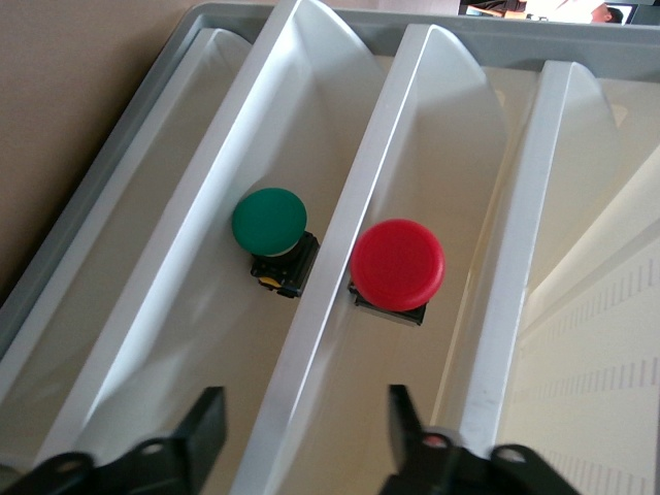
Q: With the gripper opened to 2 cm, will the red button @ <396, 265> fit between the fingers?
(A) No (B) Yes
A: (A)
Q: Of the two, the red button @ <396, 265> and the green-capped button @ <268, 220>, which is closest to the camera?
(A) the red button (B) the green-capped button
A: (A)
